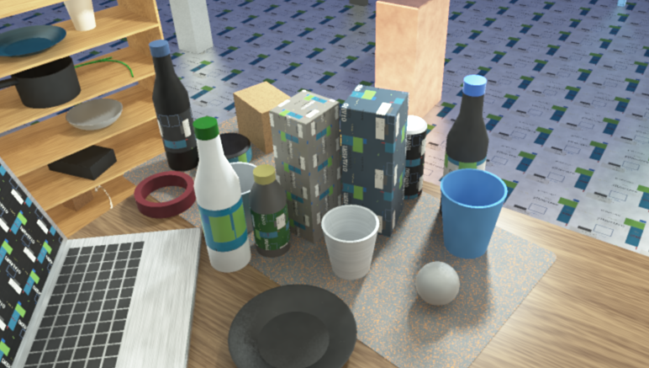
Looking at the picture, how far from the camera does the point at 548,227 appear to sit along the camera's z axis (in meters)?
0.87

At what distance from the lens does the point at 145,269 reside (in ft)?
2.69

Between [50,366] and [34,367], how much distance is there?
1.8 centimetres

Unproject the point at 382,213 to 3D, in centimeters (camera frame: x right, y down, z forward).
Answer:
(8.5, 4.4, 84.7)

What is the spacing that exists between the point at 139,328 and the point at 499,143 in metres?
1.75

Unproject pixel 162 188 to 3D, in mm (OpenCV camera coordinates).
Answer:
(-281, 7, 995)

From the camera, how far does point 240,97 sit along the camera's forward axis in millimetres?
1064

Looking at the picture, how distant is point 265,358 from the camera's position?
69.9 centimetres

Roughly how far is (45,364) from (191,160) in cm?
43.1

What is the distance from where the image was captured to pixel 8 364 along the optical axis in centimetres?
68.3

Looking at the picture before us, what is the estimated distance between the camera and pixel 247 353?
0.70 metres

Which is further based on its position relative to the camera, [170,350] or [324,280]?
[324,280]

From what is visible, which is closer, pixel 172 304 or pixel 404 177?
pixel 172 304

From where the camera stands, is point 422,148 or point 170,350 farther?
point 422,148

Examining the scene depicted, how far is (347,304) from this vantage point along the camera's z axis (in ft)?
2.52

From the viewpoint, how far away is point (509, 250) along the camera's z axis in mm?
836

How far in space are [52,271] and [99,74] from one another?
1.14 meters
